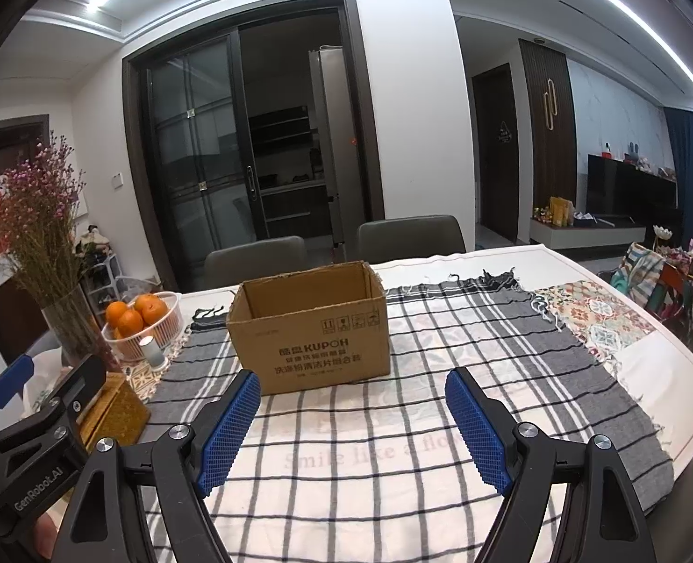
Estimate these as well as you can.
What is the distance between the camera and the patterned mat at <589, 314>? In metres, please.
Looks like 0.492 m.
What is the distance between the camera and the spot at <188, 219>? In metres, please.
Looks like 1.700 m.
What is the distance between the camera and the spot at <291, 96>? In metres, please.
Looks like 3.048 m.
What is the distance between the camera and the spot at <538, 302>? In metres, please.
Looks like 0.568 m.
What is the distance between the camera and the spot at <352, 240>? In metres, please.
Looks like 1.967 m.
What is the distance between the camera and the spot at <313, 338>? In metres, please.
Looks like 0.403 m.
